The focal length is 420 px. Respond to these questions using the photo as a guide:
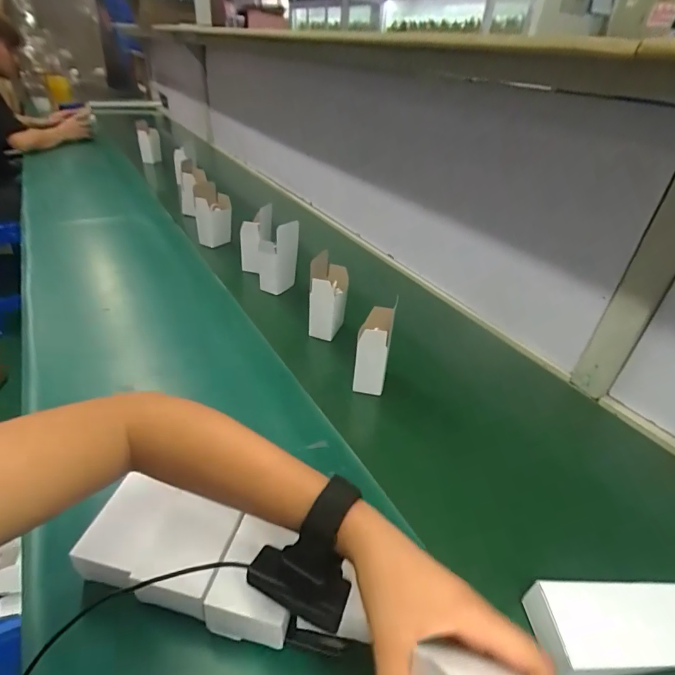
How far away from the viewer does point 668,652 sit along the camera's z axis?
0.330m

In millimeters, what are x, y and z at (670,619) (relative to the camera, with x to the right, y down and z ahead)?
(277, 234, 347)

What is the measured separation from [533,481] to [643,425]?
0.803 feet

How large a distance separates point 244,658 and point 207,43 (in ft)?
5.508

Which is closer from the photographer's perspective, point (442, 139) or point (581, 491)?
point (581, 491)

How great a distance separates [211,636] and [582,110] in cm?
89.7

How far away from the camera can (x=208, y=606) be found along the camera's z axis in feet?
1.060

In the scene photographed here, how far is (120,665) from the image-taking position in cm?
35.4

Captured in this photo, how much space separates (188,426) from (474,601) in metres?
0.222

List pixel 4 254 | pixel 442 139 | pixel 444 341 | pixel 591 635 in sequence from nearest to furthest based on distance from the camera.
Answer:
1. pixel 591 635
2. pixel 444 341
3. pixel 442 139
4. pixel 4 254

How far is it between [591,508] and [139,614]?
496mm

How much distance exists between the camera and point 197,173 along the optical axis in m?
1.228

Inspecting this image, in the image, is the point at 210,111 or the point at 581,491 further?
the point at 210,111

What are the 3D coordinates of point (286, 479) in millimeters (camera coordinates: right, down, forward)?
(-35, 97, 284)

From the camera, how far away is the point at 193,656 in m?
0.363

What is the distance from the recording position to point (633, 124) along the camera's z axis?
71.5 cm

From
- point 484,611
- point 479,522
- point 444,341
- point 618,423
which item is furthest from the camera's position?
point 444,341

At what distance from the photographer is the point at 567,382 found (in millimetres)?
689

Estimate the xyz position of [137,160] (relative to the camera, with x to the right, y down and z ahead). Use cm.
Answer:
(-89.1, -79.0, 186.4)

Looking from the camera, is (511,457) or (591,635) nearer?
(591,635)

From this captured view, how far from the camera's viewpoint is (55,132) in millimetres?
2004

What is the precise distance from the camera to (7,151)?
1920mm

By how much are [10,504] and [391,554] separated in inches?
8.82
